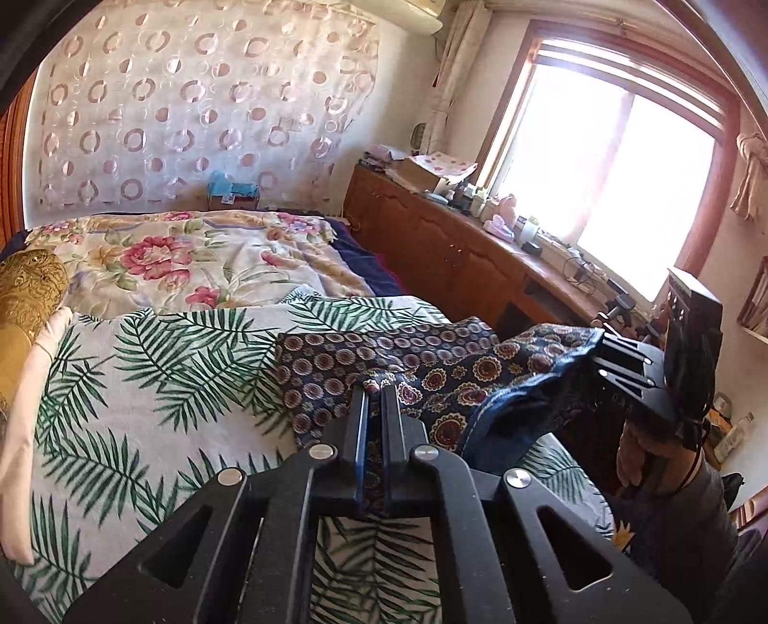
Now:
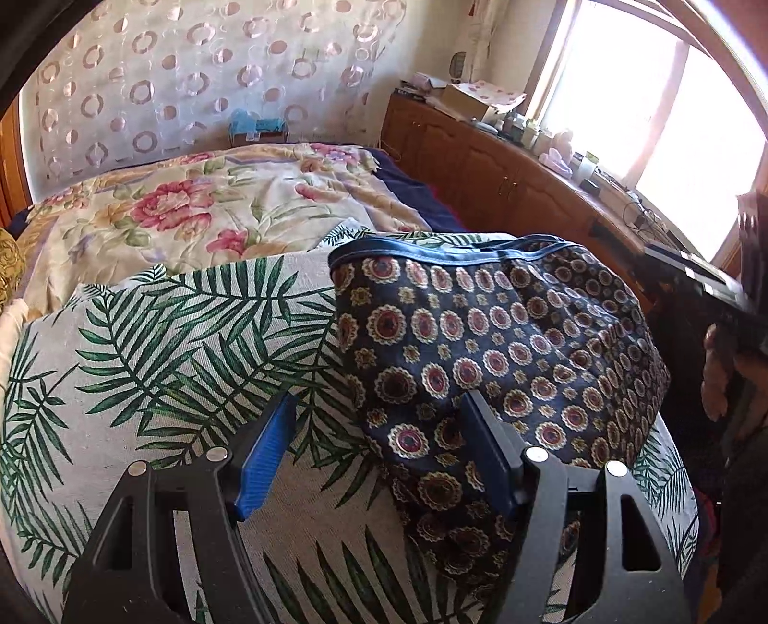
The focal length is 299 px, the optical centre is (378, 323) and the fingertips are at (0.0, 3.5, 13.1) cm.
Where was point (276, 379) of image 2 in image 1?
[237, 372]
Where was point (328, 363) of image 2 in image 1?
[266, 366]
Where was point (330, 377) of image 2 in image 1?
[267, 374]
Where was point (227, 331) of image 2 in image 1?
[212, 346]
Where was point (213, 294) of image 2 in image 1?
[204, 326]
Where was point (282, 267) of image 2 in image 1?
[245, 314]
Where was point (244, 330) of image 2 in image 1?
[221, 346]
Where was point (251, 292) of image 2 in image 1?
[226, 327]
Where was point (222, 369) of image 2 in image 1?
[208, 364]
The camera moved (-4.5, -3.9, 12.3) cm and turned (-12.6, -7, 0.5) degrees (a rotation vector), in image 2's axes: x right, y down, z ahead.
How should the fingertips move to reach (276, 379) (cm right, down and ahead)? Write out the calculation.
Same point in image 1: (237, 372)
Lens distortion: small
Without the rotation = (237, 372) rotated by (12.6, 7, -0.5) degrees = (281, 306)
Disparity in y = 306 − 379 = -73 px
Pixels from centre = 306 − 323 = -17 px
Depth = (focal length × move down − pixels from centre × move ahead) / disparity = (299 × (-3.9) − (-17) × 12.3) / (-73) = (-1166.1 − (-209.1)) / (-73) = -957 / (-73) = 13.1 cm
Right of the camera ≈ -4.8 cm
Down from the camera ≈ 2.6 cm
Offset = (right, down, depth) − fingertips = (-4.8, 2.6, 13.1) − (0.0, 3.5, 13.1) = (-4.8, -0.9, 0.0) cm
Between the fingers? maybe
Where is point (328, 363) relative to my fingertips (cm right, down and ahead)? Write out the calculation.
Same point in image 1: (266, 366)
Lens distortion: too large to triangulate
Depth ≈ 15.4 cm
Right of the camera = (x − centre x) × depth / focal length = (328 − 378) × 15.4 / 299 = -2.6 cm
Down from the camera = (y − centre y) × depth / focal length = (363 − 323) × 15.4 / 299 = 2.1 cm
Offset = (right, down, depth) − fingertips = (-2.6, 2.1, 15.4) − (0.0, 3.5, 13.1) = (-2.6, -1.4, 2.3) cm
Between the fingers? no
